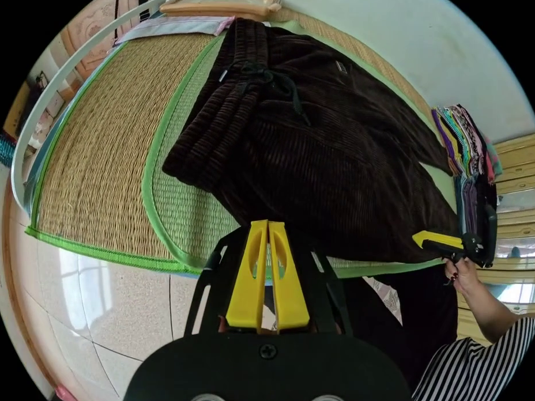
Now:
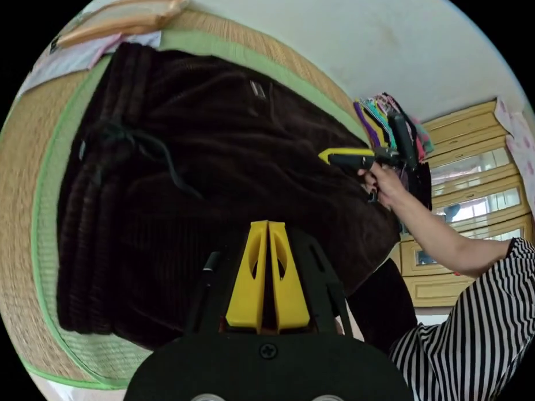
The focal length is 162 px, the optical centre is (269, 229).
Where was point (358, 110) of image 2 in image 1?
[436, 118]
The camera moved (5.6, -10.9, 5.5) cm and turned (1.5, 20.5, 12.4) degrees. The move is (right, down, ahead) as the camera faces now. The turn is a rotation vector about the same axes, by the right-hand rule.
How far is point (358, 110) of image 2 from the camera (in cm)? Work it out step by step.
Match in image 1: (436, 118)
Lens distortion: too large to triangulate
Depth ≈ 93.7 cm
